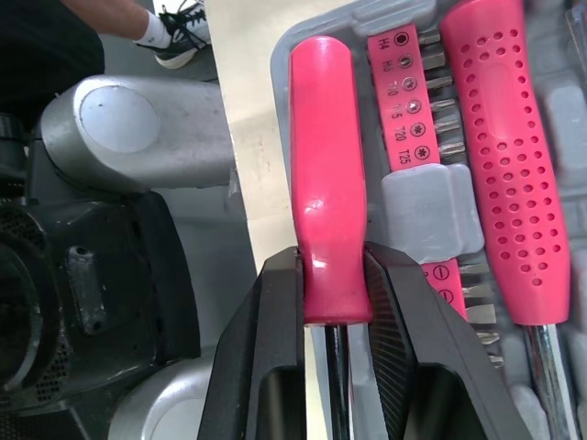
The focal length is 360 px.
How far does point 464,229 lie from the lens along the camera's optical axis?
0.115 metres

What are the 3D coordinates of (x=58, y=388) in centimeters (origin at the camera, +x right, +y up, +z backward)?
(-12.2, -8.6, -18.4)

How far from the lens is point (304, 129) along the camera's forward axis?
0.097 meters

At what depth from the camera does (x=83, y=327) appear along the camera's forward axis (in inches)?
7.59

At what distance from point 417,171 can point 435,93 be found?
3.2cm

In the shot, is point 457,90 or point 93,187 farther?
point 93,187

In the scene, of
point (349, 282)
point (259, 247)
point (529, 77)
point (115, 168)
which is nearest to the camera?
point (349, 282)

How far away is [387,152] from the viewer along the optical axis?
0.401ft

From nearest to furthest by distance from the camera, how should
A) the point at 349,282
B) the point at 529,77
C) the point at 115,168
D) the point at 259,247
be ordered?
1. the point at 349,282
2. the point at 529,77
3. the point at 259,247
4. the point at 115,168

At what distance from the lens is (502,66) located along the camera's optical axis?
4.34 inches

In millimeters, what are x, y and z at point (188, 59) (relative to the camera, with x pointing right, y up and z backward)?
(-266, 417, -898)

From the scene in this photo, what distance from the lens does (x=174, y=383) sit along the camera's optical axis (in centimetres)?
23.0

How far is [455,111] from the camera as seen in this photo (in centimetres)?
12.1

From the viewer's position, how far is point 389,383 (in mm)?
70

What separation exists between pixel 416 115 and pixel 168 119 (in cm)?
21.3

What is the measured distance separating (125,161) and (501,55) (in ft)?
0.775

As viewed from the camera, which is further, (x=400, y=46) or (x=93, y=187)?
(x=93, y=187)

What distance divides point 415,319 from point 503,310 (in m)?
0.072

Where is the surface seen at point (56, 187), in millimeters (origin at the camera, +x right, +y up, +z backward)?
(-174, 26, -259)

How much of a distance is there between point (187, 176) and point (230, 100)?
149 millimetres

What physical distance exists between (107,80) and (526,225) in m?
0.276

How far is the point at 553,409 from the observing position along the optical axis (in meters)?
0.112
